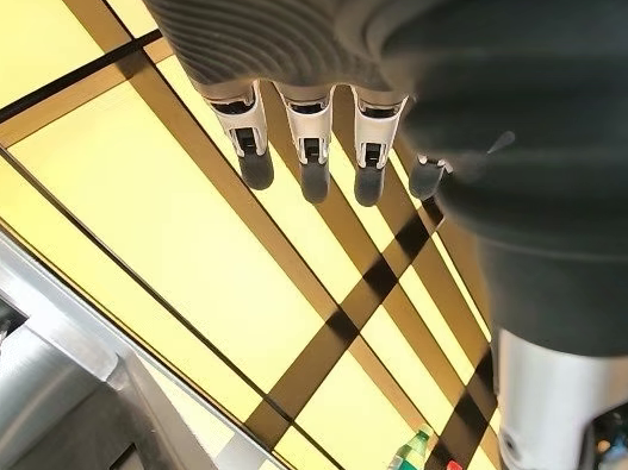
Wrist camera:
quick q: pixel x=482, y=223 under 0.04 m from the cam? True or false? false
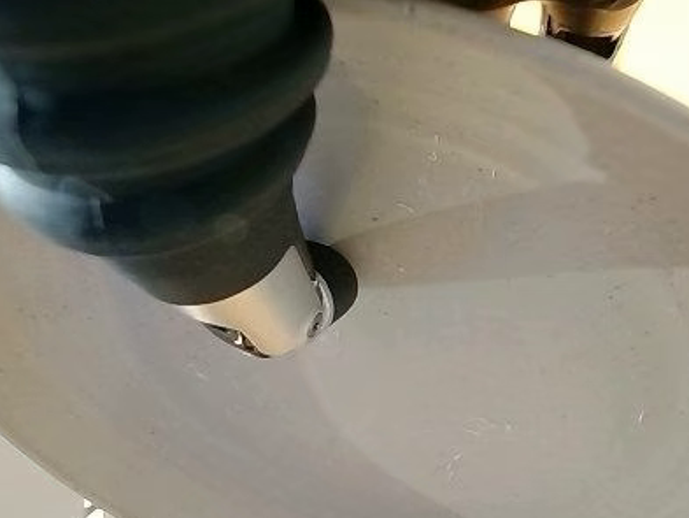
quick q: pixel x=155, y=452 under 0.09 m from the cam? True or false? false
